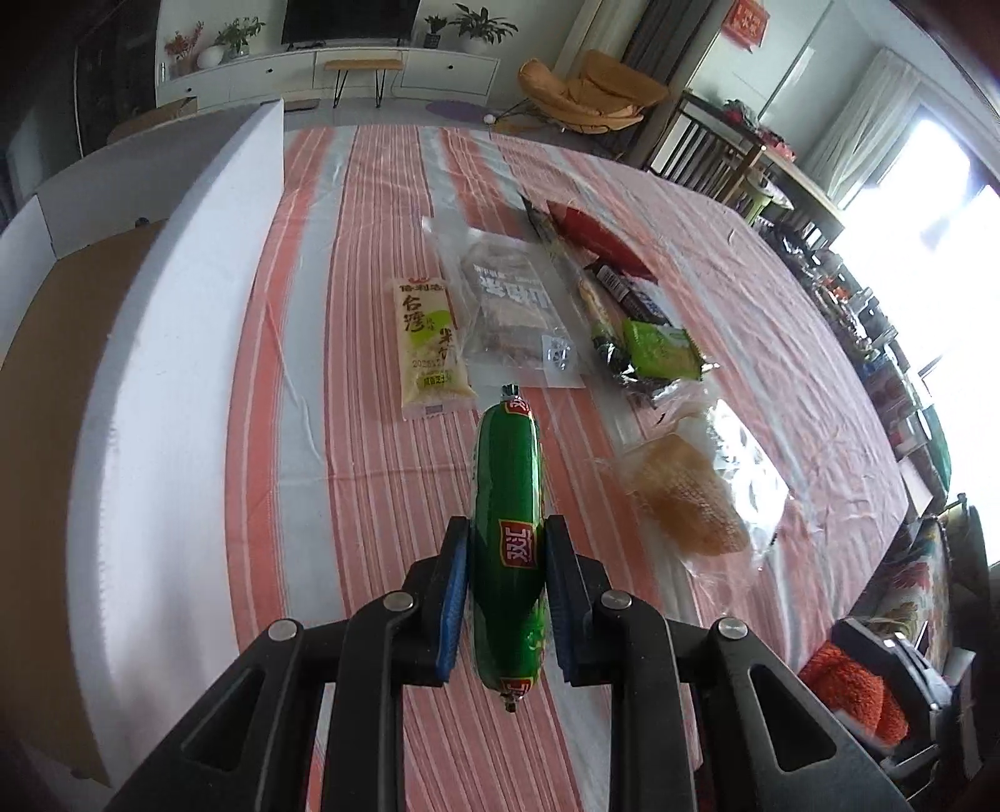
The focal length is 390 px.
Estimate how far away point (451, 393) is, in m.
0.21
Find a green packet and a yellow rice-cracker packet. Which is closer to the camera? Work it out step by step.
Green packet: at (661, 350), depth ≈ 25.5 cm
Yellow rice-cracker packet: at (432, 368), depth ≈ 20.9 cm
Comparison: 20.9 < 25.5
Closer to the camera: yellow rice-cracker packet
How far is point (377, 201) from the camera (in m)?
0.29
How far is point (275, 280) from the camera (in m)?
0.22
